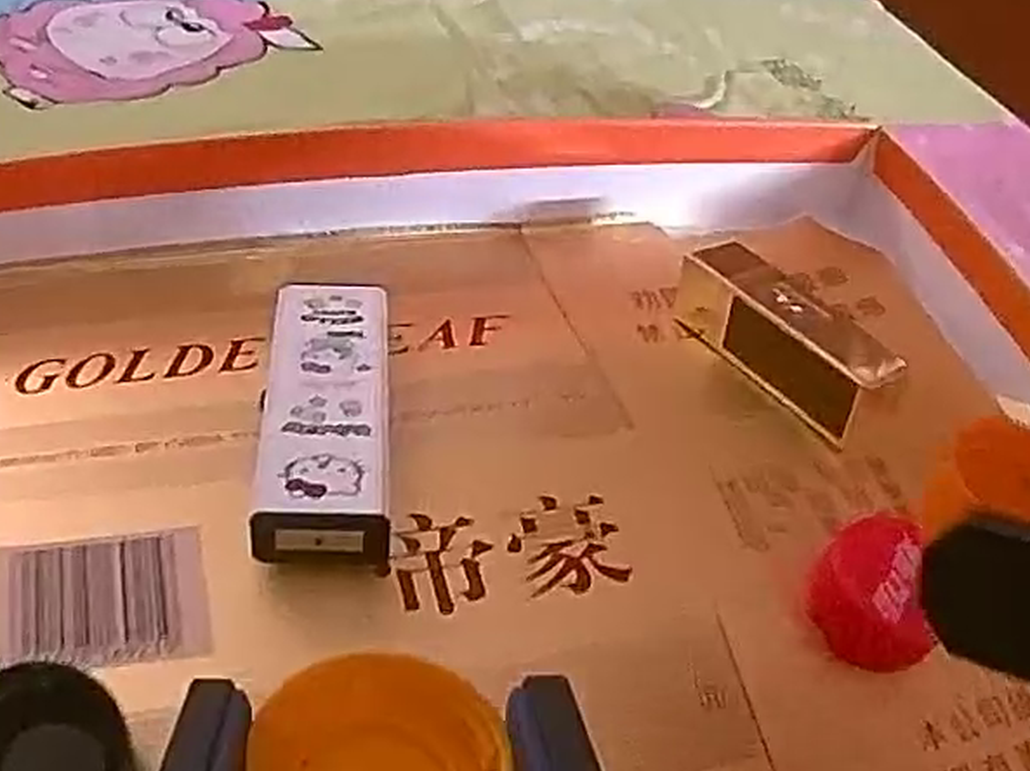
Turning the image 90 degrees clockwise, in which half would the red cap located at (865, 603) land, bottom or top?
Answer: bottom
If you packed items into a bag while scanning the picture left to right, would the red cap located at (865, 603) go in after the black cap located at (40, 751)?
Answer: yes
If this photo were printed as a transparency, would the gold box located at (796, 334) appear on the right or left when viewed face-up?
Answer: right
